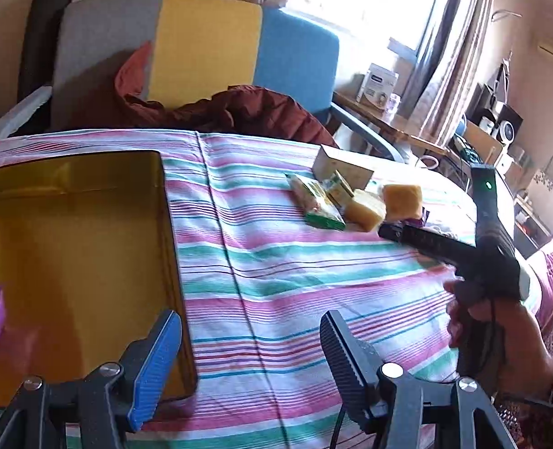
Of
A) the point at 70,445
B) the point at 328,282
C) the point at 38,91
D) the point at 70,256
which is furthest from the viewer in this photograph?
the point at 38,91

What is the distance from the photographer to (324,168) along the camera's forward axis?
0.46 metres

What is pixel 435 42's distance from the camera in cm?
132.7

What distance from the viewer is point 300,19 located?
36.09 inches

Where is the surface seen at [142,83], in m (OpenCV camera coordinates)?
(-0.423, -0.469, 0.748)

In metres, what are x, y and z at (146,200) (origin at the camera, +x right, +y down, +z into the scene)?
(-0.153, -0.031, 0.306)

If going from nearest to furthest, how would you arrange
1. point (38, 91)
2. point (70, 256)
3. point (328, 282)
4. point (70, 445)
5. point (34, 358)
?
point (70, 445) → point (34, 358) → point (70, 256) → point (328, 282) → point (38, 91)

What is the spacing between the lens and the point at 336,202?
1.289ft

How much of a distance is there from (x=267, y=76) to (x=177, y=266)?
3.249 ft

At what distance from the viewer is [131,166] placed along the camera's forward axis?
29.5cm

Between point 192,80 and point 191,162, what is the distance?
655 millimetres

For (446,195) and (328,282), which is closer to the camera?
(328,282)

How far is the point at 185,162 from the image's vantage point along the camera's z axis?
38.9 cm

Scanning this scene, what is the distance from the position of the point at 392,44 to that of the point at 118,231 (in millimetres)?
1844

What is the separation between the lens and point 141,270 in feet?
0.76

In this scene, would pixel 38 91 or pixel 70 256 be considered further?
pixel 38 91

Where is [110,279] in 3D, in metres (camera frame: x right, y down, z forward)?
(-0.146, 0.048, 0.213)

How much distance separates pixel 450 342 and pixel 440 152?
4.362 feet

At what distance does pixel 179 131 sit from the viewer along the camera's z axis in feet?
1.60

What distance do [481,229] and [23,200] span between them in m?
0.50

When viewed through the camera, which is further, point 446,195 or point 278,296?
point 446,195

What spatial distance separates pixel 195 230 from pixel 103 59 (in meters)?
0.87

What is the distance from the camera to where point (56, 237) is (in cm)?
22.4
